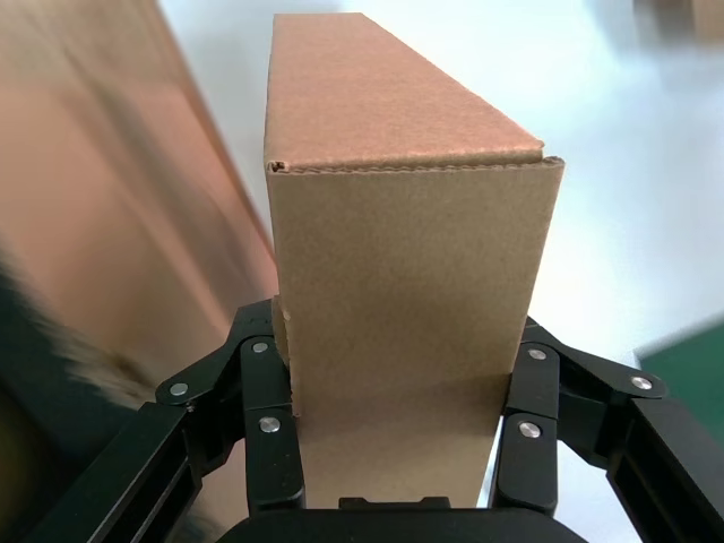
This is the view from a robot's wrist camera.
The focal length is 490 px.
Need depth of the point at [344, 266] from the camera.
9.2 centimeters
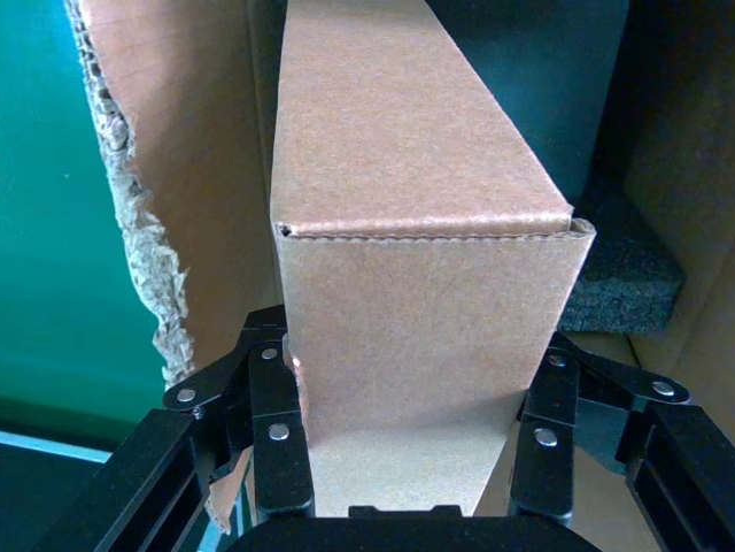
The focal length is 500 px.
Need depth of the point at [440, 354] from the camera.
10.9 centimeters
